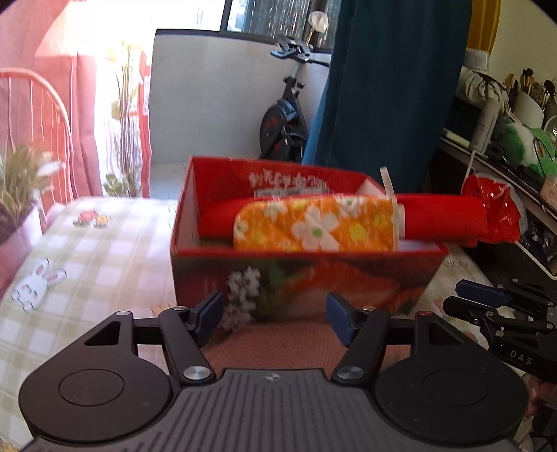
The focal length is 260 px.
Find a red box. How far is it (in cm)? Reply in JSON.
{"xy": [287, 286], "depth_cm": 22.8}
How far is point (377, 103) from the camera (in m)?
0.428
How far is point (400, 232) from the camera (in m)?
0.282
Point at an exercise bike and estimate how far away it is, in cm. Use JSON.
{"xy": [283, 132], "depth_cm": 128.3}
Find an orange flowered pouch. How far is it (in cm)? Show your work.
Location: (337, 222)
Edge pixels: (234, 223), (397, 223)
Size in pixels = 397 - 234 = 163 px
Physical size ≈ 19.4 cm
Distance = focal length * physical size / size in pixels = 260 * 19.4 / 163 = 30.9 cm
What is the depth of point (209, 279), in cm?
20.6
